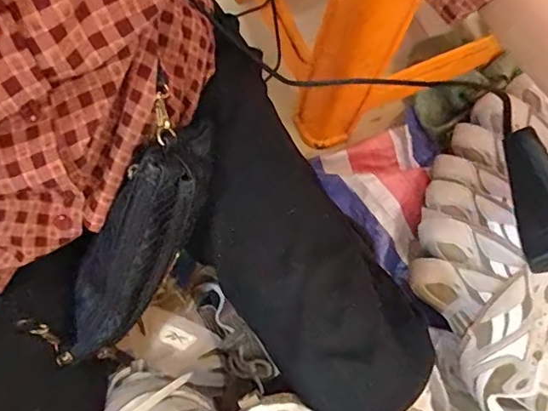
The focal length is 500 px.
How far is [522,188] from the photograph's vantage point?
0.258 meters

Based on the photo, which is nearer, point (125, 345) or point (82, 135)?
point (82, 135)

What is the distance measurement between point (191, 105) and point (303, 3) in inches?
23.48

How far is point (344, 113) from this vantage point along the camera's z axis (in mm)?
765

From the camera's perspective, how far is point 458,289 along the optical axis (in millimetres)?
704

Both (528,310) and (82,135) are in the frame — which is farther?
(528,310)

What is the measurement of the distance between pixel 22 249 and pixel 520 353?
1.893 feet

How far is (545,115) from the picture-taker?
0.724 meters

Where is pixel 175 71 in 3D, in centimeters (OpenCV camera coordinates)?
(-7.6, -10.4, 38.0)

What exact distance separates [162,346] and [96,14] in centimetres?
35.0

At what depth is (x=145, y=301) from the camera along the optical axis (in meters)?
0.394

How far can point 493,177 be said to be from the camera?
2.370 feet

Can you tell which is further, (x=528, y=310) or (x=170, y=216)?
(x=528, y=310)

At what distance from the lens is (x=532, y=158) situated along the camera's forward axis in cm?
25.6

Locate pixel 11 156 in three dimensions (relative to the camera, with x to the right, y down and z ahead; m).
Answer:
(-0.170, -0.031, 0.316)

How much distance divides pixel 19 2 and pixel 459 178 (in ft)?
2.132

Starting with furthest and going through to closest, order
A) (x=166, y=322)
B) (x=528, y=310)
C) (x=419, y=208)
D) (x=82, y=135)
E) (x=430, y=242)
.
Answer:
(x=419, y=208) → (x=430, y=242) → (x=528, y=310) → (x=166, y=322) → (x=82, y=135)

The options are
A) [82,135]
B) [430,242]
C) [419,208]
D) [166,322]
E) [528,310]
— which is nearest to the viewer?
[82,135]

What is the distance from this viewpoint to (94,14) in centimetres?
27.0

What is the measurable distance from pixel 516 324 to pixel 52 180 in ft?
1.893

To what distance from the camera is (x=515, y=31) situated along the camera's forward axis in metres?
0.250

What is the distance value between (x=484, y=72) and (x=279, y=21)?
33.7 cm

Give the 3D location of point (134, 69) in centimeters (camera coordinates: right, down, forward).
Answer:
(-9.5, -9.3, 33.3)
